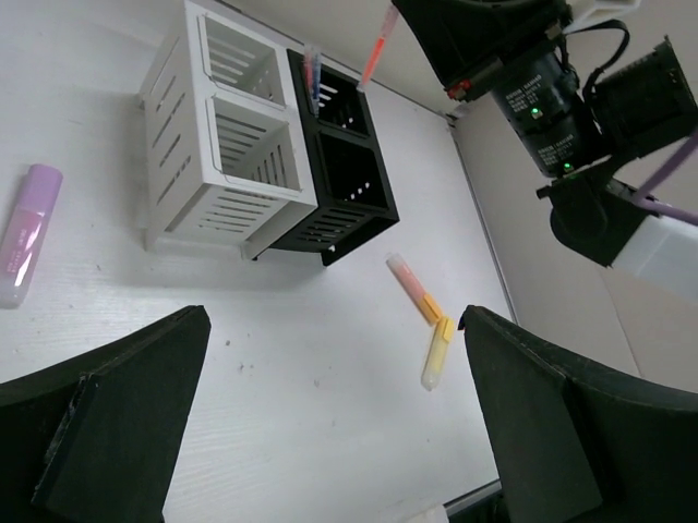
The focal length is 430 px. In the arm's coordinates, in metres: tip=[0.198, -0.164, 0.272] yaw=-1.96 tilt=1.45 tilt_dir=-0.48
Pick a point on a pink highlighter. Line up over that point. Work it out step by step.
Pink highlighter: pixel (25, 233)
Where the gripper would land: (130, 426)
Error right in the picture ≈ -0.112 m
Error up in the picture ≈ 0.127 m
Picture right, in the arm's axes = (cos(yaw), sin(yaw)) = (cos(-1.96), sin(-1.96)) = (-0.379, -0.925)
Picture up, in the arm's axes = (-sin(yaw), cos(yaw)) = (0.925, -0.379)
Move = error right * picture right + error up * picture up = -0.112 * (-0.379, -0.925) + 0.127 * (0.925, -0.379) = (0.160, 0.055) m
Target = tip + move = (0.198, -0.164) + (0.160, 0.055) = (0.358, -0.109) m
Distance to move = sqrt(0.160^2 + 0.055^2) = 0.169 m
Already lined up (within 0.02 m)? 0.169 >= 0.02, so no
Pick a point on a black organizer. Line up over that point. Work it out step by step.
Black organizer: pixel (357, 209)
Where the gripper would land: (130, 426)
Error right in the picture ≈ 0.129 m
Error up in the picture ≈ 0.198 m
Picture right, in the arm's axes = (cos(yaw), sin(yaw)) = (cos(-1.96), sin(-1.96)) = (-0.379, -0.925)
Picture up, in the arm's axes = (-sin(yaw), cos(yaw)) = (0.925, -0.379)
Move = error right * picture right + error up * picture up = 0.129 * (-0.379, -0.925) + 0.198 * (0.925, -0.379) = (0.134, -0.194) m
Target = tip + move = (0.198, -0.164) + (0.134, -0.194) = (0.332, -0.358) m
Distance to move = sqrt(0.134^2 + (-0.194)^2) = 0.236 m
Already lined up (within 0.02 m)? 0.236 >= 0.02, so no
